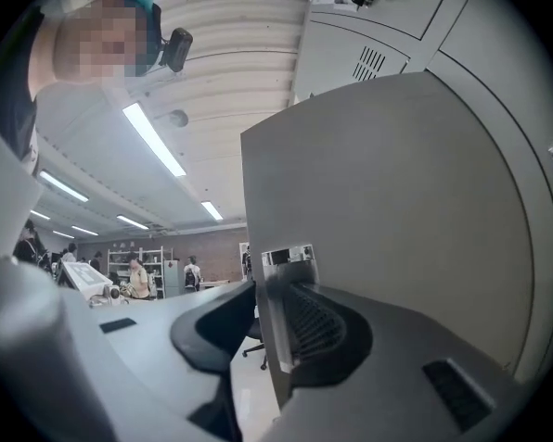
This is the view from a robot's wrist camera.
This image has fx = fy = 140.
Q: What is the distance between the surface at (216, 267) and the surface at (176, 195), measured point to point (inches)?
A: Estimated: 106.4 in.
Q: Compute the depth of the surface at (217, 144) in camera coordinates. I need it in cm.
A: About 180.6 cm.
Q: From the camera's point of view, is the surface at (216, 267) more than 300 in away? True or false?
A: False.
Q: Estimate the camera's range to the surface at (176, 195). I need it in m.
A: Depth: 2.832 m.
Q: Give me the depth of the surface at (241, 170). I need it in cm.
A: It's 252.8 cm away.
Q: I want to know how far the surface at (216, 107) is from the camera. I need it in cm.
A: I'd estimate 126.0 cm.
